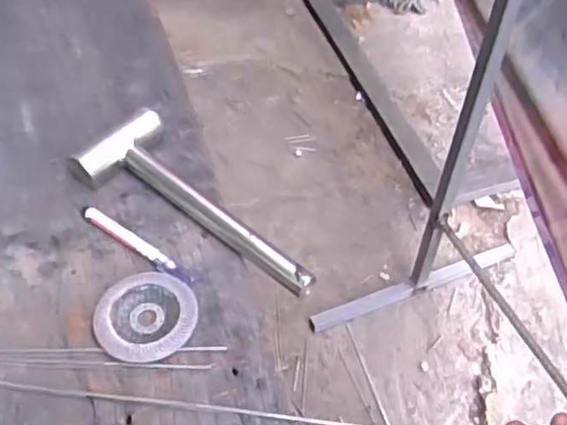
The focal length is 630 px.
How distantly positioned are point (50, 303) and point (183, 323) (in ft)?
0.39

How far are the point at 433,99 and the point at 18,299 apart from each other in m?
0.97

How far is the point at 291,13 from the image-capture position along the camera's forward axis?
1480 millimetres

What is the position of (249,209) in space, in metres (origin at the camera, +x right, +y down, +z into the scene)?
(-0.058, -0.004, 1.127)

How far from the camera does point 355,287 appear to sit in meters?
1.04

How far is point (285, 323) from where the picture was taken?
0.99 metres

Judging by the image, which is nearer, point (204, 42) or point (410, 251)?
point (410, 251)

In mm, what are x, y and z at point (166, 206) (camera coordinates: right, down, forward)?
(-113, -6, 624)

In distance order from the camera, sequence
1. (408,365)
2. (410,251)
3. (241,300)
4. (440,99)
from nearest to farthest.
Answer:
(241,300), (408,365), (410,251), (440,99)

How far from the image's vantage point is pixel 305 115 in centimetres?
127.5

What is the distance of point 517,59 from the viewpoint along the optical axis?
41.48 inches

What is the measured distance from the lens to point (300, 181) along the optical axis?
1177mm

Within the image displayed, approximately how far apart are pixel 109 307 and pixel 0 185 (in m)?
0.18

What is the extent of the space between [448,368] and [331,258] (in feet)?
0.88

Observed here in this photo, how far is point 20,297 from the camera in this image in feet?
1.83

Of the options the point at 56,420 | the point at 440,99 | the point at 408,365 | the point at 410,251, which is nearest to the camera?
the point at 56,420

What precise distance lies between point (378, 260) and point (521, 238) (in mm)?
256

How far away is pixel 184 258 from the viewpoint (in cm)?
58.5

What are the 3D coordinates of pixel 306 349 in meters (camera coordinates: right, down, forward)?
(0.036, 0.210, 0.963)

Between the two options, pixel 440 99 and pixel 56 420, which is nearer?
pixel 56 420

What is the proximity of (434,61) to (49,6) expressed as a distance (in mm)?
836

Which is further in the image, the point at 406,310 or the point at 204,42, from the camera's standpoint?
the point at 204,42

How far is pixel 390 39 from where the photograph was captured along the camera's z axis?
1.43 meters
